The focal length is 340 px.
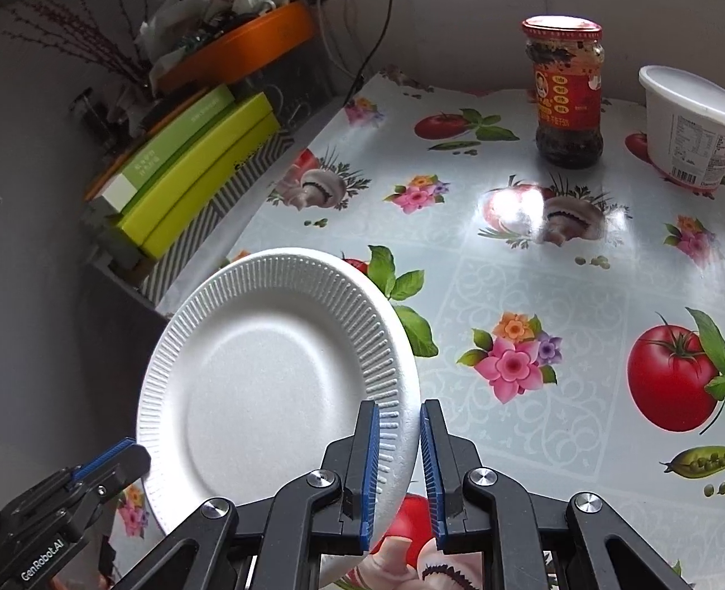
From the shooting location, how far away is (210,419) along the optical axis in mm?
164

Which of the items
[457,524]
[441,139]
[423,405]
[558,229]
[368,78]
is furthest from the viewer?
[368,78]

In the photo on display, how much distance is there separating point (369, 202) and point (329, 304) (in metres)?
0.188

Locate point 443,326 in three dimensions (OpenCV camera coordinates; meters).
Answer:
(0.052, 0.020, 0.214)

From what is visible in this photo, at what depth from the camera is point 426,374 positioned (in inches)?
7.85

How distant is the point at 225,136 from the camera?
41.1 cm

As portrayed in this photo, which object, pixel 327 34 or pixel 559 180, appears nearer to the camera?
pixel 559 180

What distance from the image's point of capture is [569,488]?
0.129 m

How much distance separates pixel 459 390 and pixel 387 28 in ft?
1.726

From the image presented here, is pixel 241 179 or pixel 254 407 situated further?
pixel 241 179

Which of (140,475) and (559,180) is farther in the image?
(559,180)

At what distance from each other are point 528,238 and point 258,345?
195 mm

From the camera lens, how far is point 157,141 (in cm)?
36.6

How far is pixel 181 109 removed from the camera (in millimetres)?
397

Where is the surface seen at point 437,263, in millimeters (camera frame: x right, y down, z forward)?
(54, -23, 245)

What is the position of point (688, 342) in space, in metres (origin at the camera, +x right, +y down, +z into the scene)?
(0.197, 0.024, 0.136)

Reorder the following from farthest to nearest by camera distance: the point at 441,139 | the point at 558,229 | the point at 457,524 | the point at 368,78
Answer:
the point at 368,78
the point at 441,139
the point at 558,229
the point at 457,524

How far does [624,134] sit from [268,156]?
473 millimetres

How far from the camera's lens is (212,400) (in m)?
0.169

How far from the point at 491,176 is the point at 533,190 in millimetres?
43

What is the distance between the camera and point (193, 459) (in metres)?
0.156

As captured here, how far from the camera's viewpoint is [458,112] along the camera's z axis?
0.378 m

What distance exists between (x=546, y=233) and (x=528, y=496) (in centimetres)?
21.0
